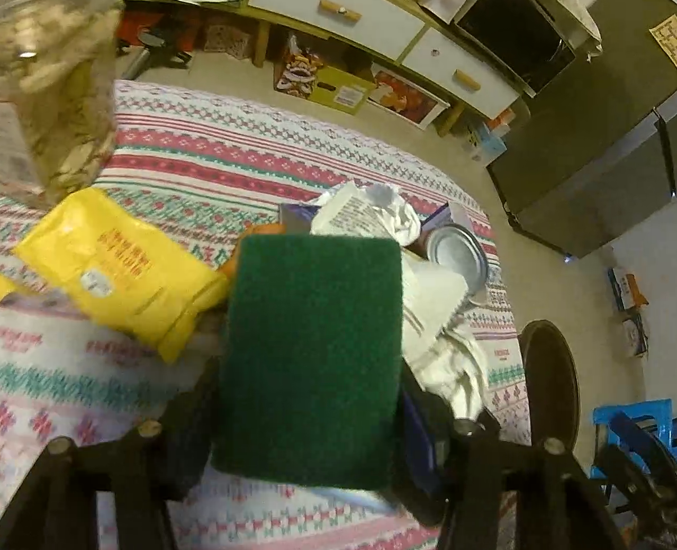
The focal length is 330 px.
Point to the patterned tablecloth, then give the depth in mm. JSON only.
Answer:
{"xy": [55, 375], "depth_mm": 119}

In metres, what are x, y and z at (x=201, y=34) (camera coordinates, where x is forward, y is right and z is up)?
(0.696, -0.374, 0.710)

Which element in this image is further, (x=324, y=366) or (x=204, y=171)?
(x=204, y=171)

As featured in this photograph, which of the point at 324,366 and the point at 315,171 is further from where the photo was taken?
the point at 315,171

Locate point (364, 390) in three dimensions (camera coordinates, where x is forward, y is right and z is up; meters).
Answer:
(0.095, 0.009, -0.035)

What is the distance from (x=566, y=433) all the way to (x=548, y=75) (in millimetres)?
1066

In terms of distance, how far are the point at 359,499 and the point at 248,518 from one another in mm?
76

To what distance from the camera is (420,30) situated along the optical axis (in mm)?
718

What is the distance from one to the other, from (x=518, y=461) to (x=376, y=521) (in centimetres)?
16.9

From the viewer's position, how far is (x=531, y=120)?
1.05 m

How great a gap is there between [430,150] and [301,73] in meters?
0.54

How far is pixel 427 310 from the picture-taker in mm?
171

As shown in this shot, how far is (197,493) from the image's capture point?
137 millimetres

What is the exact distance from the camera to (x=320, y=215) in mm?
165

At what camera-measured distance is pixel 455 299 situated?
184mm

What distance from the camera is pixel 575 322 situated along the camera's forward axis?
4.145 feet

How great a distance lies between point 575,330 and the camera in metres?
1.23

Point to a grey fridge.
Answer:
(638, 126)

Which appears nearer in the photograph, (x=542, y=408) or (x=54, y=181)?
(x=54, y=181)

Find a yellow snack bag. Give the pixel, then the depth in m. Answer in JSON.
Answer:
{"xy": [119, 263], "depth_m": 0.149}
